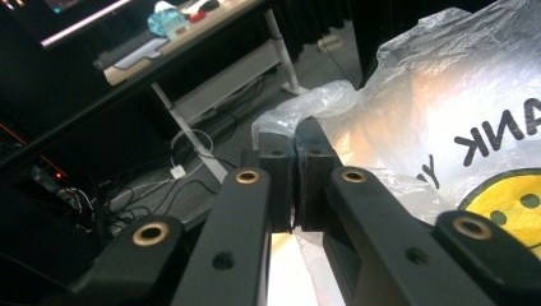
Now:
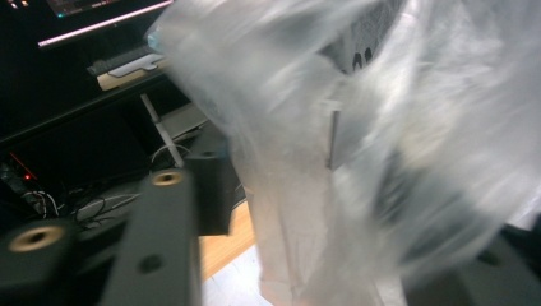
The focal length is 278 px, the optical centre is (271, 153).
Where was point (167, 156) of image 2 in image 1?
[186, 141]
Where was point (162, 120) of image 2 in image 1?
[176, 106]
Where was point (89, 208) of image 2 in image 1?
[120, 199]
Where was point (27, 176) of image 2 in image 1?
[58, 175]
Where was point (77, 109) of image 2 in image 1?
[88, 109]
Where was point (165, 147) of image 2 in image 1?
[182, 133]
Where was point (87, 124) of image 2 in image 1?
[103, 118]
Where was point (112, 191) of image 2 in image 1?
[139, 181]
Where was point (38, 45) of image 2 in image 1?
[42, 45]
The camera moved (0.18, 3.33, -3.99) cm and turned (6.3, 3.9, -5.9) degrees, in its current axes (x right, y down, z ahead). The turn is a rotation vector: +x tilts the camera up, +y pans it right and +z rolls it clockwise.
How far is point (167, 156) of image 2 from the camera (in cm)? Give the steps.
Match in image 1: (186, 141)
Lens distortion: small
Corrected for the turn = (186, 141) rotated by (-6.3, -3.9, 5.9) degrees = (165, 162)
Shift in y = 162 - 156 = 6 px, too small to triangulate
Depth by eye ≈ 163.8 cm
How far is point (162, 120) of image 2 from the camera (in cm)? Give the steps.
Match in image 1: (176, 106)
Lens distortion: small
Corrected for the turn = (176, 106) rotated by (-6.3, -3.9, 5.9) degrees = (160, 126)
Shift in y = 126 - 120 = 6 px, too small to triangulate
Depth by eye ≈ 152.4 cm
